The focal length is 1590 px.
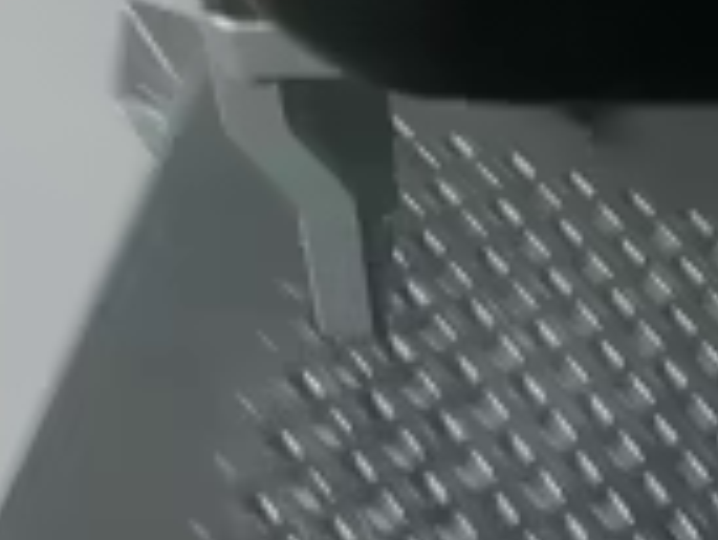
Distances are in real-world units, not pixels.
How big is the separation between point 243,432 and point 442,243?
88mm

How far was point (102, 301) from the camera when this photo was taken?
0.443 meters

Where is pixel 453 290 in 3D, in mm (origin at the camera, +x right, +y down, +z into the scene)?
(28, 6, 468)

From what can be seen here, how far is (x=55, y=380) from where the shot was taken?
0.429 m

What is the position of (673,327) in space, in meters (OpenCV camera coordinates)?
(0.094, 0.018, 0.473)

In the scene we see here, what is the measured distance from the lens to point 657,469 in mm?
443

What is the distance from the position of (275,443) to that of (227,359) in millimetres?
28

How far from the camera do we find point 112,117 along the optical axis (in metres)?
0.508

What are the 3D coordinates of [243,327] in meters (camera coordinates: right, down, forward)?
(-0.031, 0.016, 0.446)

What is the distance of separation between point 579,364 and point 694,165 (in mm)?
93

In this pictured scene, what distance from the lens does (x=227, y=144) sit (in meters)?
0.480

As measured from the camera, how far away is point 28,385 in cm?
43.3

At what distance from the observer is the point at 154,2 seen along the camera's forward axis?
1.790 feet

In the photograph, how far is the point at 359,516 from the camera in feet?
1.378

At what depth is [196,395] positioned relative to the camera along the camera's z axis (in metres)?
0.431
